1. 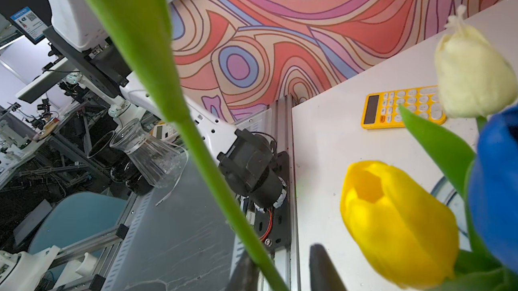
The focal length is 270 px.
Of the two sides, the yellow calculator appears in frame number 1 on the right.
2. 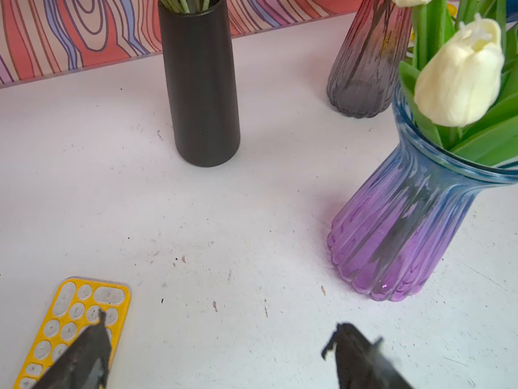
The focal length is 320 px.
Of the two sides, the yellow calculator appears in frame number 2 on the left.
